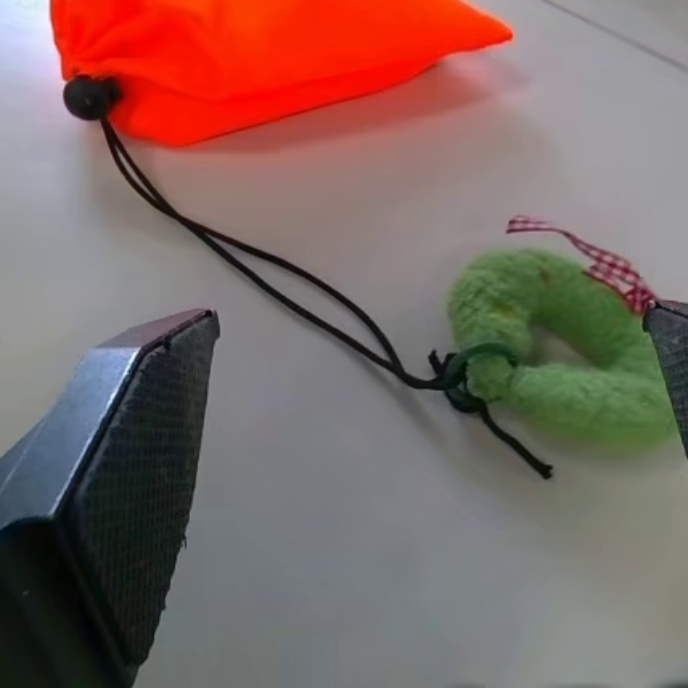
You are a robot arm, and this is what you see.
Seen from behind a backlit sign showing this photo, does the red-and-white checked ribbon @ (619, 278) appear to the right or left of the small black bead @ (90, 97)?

left

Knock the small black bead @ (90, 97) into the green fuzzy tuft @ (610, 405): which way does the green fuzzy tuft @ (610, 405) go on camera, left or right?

right

